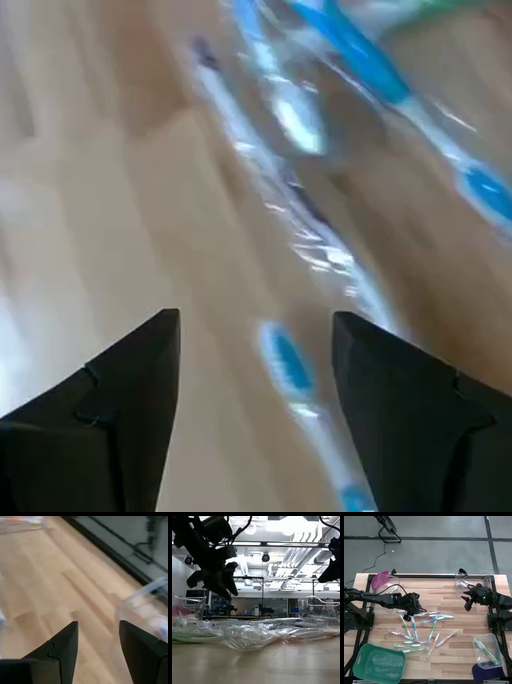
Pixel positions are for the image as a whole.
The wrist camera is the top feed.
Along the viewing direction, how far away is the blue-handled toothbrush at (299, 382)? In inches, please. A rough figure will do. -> 7 inches.
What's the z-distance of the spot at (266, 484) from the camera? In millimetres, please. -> I'd say 185 millimetres.
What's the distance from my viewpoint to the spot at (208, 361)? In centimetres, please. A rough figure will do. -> Somewhere near 20 centimetres.
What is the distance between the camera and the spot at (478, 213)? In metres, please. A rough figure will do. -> Maybe 0.17 metres.
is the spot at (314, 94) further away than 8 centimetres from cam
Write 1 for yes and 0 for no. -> 1
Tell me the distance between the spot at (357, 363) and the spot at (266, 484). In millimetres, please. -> Just about 118 millimetres.
